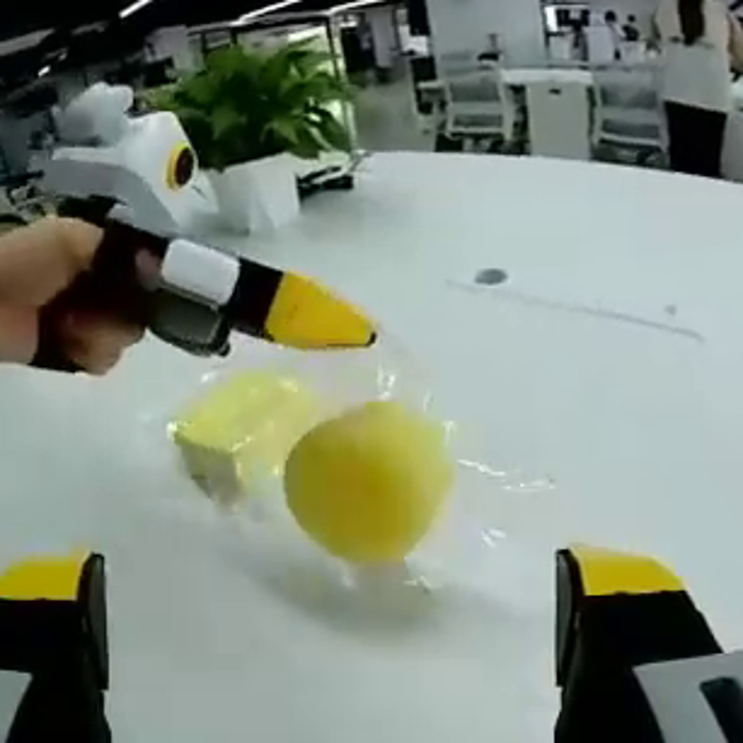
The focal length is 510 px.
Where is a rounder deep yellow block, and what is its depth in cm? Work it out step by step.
Location: (366, 477)
Opposite edges: (297, 444), (436, 513)
Size in the image = sqrt((436 - 297)^2 + (513 - 444)^2) = 155 px
Actual size ≈ 7.6 cm
Depth = focal length * actual size / size in the image = 510 * 7.6 / 155 = 25.0 cm
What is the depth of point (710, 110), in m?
1.837
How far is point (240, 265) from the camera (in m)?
0.218
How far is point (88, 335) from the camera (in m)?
0.239
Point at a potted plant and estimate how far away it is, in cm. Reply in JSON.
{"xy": [255, 107], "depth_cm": 72.9}
